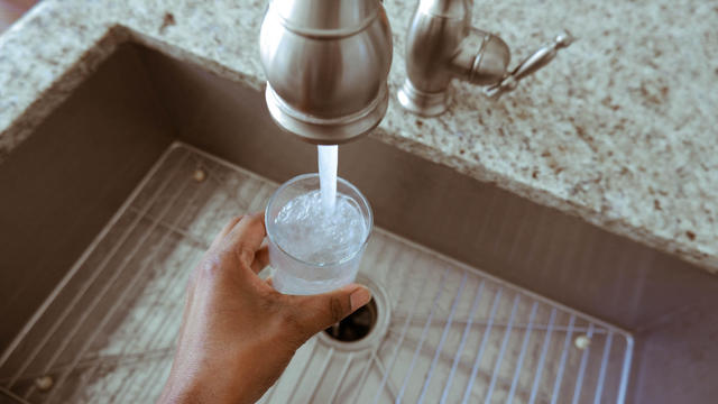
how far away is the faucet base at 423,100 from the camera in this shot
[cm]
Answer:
I'd estimate 67.2 centimetres.
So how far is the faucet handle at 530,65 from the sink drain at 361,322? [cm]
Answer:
Looks like 34.8 centimetres.
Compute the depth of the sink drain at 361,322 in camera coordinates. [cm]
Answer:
Depth: 78.8 centimetres.
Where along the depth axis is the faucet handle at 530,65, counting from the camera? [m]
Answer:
0.600 metres or so.
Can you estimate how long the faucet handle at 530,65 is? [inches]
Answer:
3.5 inches or so.
